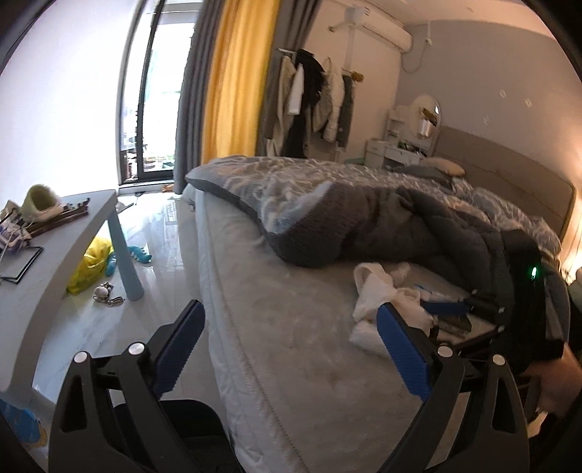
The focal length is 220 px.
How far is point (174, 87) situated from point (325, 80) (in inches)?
53.71

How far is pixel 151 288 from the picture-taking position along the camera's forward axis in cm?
82.8

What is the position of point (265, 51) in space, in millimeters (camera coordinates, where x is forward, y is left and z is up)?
(1346, 192, 1585)

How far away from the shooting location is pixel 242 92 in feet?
4.93

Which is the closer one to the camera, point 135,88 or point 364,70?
point 135,88

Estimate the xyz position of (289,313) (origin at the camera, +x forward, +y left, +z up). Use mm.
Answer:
(289, -1, -95)

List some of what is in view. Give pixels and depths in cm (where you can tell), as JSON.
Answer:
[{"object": "yellow bag", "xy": [91, 269]}, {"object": "rumpled duvet", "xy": [382, 226], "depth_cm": 39.3}, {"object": "pale blue table", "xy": [61, 250]}]

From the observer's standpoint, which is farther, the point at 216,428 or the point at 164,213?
the point at 164,213

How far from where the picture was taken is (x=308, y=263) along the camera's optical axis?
1.251 feet

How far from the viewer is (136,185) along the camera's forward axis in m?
1.73

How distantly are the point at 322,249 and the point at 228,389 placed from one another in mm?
255

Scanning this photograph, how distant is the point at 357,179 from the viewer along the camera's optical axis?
98.3 cm

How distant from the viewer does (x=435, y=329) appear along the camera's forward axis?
25.3cm

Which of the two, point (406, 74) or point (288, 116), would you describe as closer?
point (288, 116)

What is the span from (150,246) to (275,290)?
1.07 meters

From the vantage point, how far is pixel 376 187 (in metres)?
0.50

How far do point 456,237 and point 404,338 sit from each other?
1.483ft

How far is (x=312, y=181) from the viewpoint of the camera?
77.1cm
